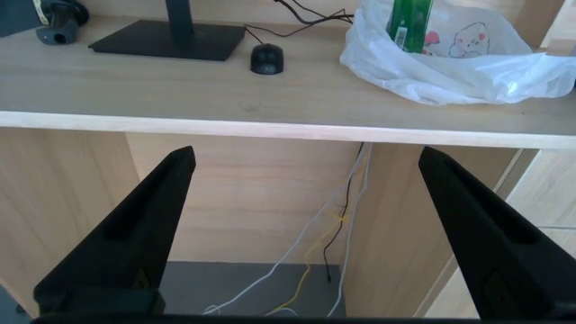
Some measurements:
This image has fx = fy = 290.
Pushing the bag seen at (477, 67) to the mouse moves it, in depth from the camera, farther
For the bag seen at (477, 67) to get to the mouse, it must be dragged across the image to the left.
